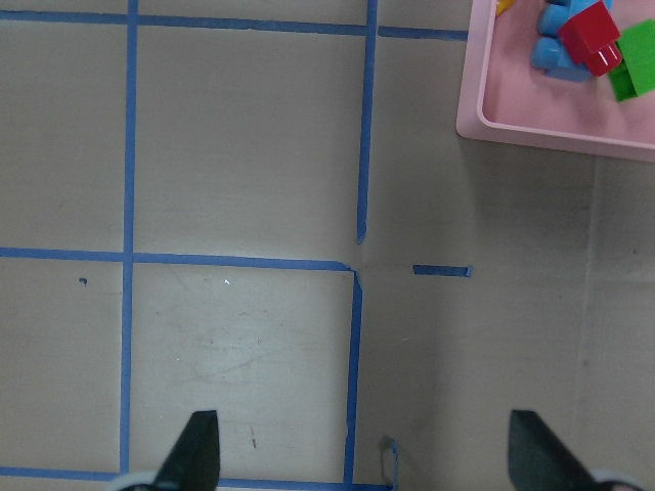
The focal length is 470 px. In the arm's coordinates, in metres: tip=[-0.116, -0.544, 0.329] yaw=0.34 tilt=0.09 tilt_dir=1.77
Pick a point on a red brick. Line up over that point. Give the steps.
Red brick: at (594, 35)
Going straight down, the gripper lands at: (341, 295)
Offset right in the image: about 0.227 m
Offset up in the image: about 0.233 m
Image right, in the arm's axes = (cos(yaw), sin(yaw)) = (cos(0.34), sin(0.34)) = (0.943, 0.333)
Image up, in the arm's axes = (-sin(yaw), cos(yaw)) = (-0.333, 0.943)
Move = offset right * image right + offset up * image up = 0.227 * (0.943, 0.333) + 0.233 * (-0.333, 0.943) = (0.136, 0.295) m
Target = tip + move = (-0.116, -0.544) + (0.136, 0.295) = (0.020, -0.249) m
Distance to move = sqrt(0.136^2 + 0.295^2) = 0.325 m
Already lined up (within 0.02 m)? 0.325 >= 0.02, so no
